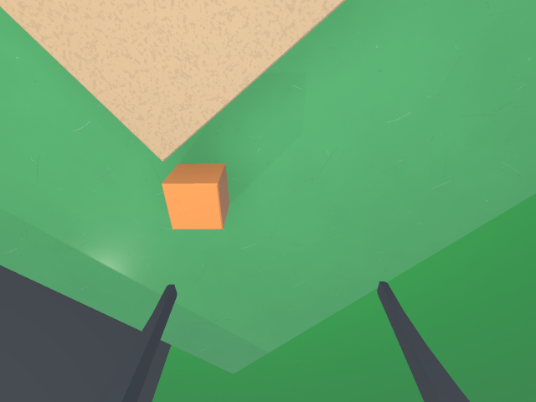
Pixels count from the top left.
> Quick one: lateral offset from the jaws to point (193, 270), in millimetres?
Left: 84 mm
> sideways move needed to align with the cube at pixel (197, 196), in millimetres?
Left: 54 mm
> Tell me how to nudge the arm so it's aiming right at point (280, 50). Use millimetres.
Right: 3 mm, up: 93 mm
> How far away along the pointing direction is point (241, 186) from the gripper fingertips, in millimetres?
112 mm
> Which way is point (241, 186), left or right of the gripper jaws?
Left
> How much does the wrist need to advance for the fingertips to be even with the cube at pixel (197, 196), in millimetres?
74 mm
